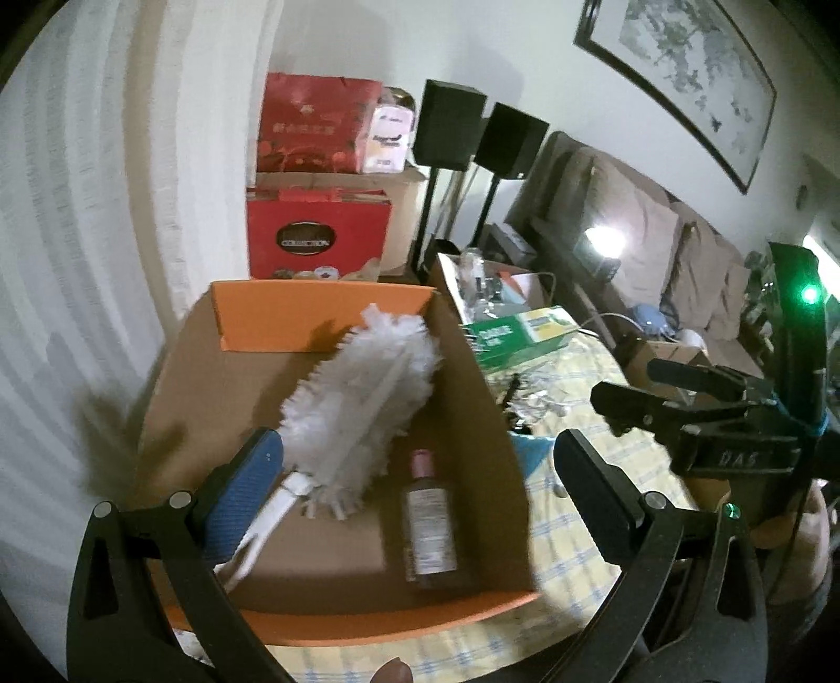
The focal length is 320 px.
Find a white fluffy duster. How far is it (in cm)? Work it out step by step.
Pixel: (360, 399)
Endpoints: (309, 376), (394, 437)
Size in pixels = √((394 − 309)² + (437 − 376)²) = 105 px
Actual size ≈ 9.0 cm
Distance from the camera = focal length × actual size ÷ size in pixels = 320 × 9.0 ÷ 105 = 27.4 cm
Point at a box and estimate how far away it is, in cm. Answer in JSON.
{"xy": [325, 582], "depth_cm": 18.9}
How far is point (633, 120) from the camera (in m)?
0.89
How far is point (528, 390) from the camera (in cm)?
39.1
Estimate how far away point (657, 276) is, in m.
1.01
